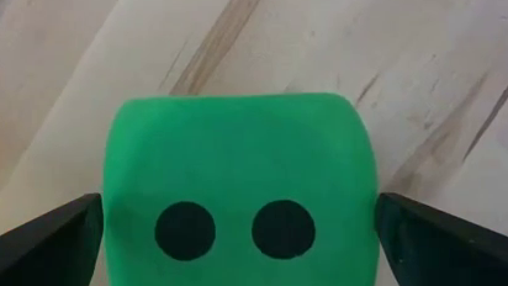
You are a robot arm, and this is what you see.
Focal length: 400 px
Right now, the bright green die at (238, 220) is 0.4 cm from the gripper tips.
